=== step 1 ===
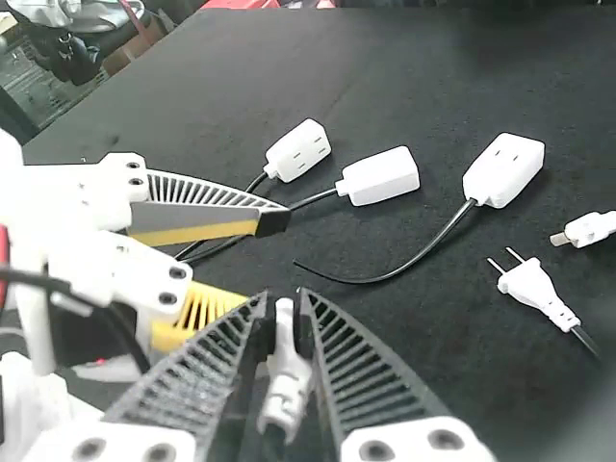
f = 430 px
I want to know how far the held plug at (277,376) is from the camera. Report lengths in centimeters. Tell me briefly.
Looks like 11.3cm.
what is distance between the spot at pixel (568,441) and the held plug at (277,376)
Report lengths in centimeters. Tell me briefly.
About 16.7cm, straight-line.
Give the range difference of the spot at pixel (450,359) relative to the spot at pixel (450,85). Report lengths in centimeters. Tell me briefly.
I'd say -14.2cm.
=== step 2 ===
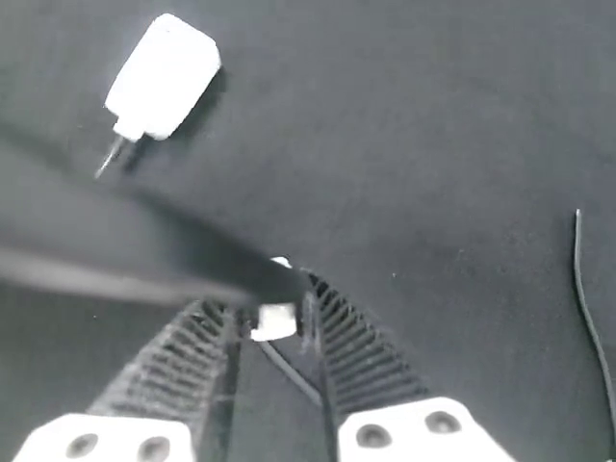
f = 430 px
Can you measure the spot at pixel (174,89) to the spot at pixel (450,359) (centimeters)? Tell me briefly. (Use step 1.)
It's about 47.2cm.
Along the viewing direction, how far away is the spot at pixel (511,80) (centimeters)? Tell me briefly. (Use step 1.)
36.1cm or so.
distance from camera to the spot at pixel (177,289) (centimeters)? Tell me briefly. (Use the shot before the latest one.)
Approximately 13.4cm.
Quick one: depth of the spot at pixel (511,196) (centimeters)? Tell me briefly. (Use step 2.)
The spot at pixel (511,196) sits about 24.1cm away.
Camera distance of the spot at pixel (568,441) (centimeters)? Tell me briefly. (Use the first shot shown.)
The spot at pixel (568,441) sits about 20.2cm away.
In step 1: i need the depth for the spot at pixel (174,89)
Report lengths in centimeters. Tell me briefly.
Around 55.2cm.
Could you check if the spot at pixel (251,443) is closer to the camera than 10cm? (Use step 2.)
No
